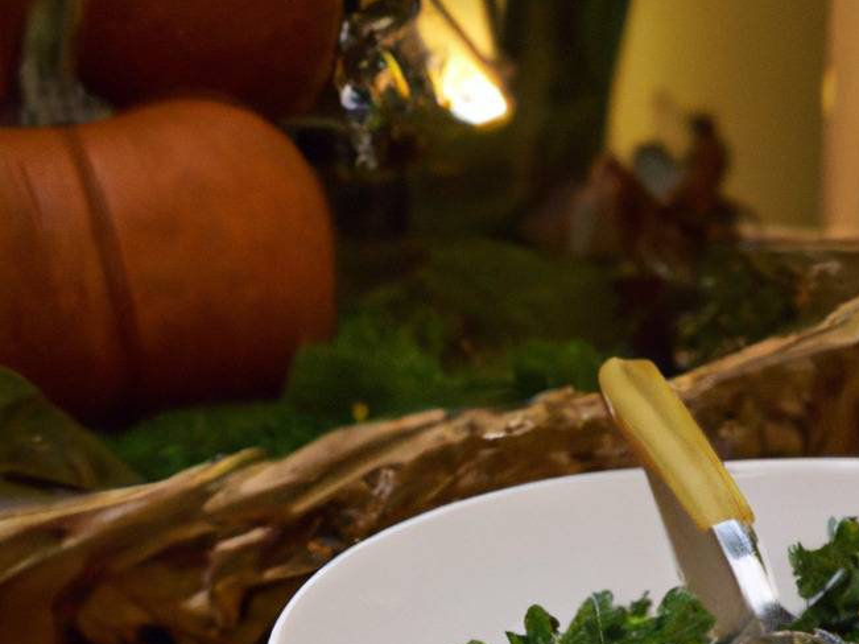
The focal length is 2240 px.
Q: What's the straight distance from the wooden spoon handle at (670,442) over to the pumpkin stem at (57,40) in inches? Number only.
A: 10.3
Q: I need the width of the wooden spoon handle. I need it in inches. Number only.
A: 0.7
Q: For this photo, is the wooden spoon handle or the pumpkin stem at (57,40) closer to the camera?
A: wooden spoon handle
